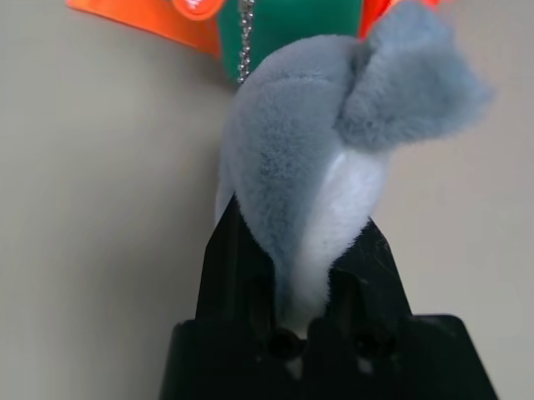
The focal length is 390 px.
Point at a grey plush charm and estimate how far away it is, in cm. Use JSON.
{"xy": [317, 120], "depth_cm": 8.3}
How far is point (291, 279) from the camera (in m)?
0.086
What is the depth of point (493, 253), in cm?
18.7
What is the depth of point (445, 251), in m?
0.186
